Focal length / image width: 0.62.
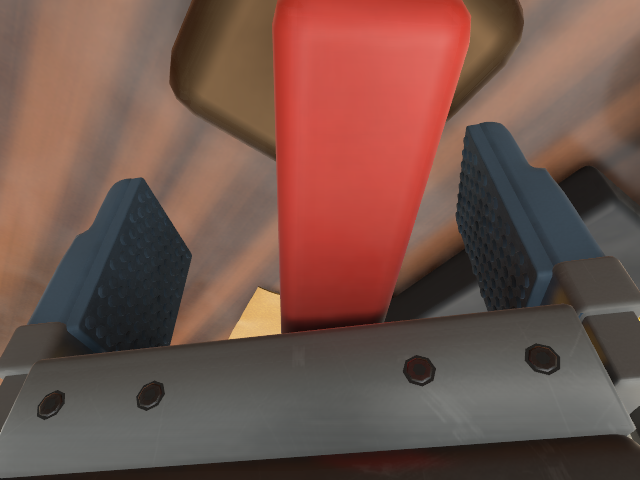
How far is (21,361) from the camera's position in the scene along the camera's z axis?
0.08m

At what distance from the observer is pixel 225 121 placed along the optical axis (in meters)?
0.18

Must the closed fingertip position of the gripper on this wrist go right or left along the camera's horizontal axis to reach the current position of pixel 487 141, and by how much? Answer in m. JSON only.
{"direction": "right", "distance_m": 0.047}

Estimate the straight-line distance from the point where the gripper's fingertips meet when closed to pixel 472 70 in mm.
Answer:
89

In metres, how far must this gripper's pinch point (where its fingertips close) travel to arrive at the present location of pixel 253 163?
0.13

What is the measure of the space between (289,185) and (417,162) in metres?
0.02

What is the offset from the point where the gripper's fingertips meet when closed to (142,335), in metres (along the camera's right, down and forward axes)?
(-0.045, 0.039, -0.020)

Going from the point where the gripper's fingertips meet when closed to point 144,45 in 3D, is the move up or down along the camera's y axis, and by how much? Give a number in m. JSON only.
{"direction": "up", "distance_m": 0.082}

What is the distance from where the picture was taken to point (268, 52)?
157mm

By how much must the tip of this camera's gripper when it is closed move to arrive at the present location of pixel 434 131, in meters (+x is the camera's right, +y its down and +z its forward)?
(0.016, 0.001, -0.086)

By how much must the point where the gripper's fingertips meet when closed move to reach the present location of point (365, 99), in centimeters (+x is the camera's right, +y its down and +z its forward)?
(0.8, -0.1, -8.9)

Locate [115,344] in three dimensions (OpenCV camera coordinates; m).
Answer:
(-0.050, 0.026, 0.099)

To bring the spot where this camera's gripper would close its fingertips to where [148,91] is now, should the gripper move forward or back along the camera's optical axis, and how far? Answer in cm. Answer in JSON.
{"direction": "forward", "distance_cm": 8.5}

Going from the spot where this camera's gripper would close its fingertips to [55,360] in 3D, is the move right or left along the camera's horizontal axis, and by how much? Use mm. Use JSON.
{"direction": "left", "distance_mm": 45}

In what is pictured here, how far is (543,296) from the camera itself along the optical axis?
3.23 inches

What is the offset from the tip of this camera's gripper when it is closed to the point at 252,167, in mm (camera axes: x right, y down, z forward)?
(-38, -31, 118)

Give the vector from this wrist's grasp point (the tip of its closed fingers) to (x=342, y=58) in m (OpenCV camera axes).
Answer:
(0.006, -0.004, -0.092)

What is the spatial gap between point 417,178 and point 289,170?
0.051ft

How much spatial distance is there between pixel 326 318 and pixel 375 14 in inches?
1.92

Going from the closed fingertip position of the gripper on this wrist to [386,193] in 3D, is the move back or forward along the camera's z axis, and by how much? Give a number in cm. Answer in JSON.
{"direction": "back", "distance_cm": 8.0}
